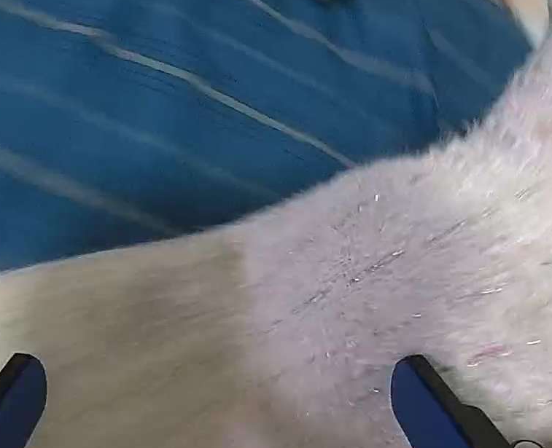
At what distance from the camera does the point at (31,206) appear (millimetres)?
approximately 147 mm
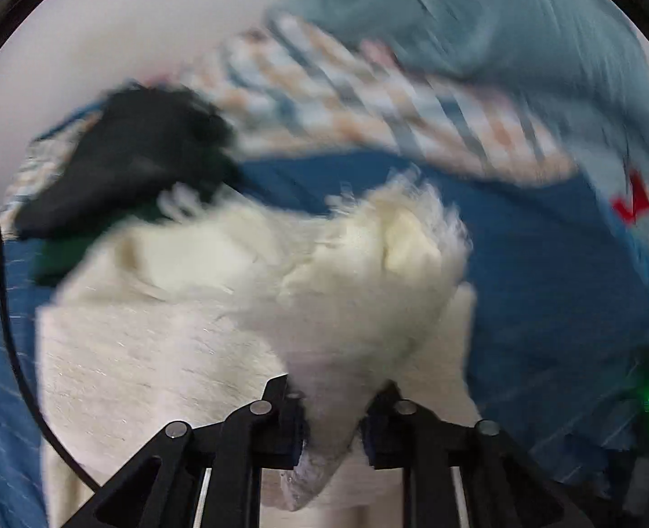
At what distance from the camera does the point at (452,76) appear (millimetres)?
approximately 352 mm
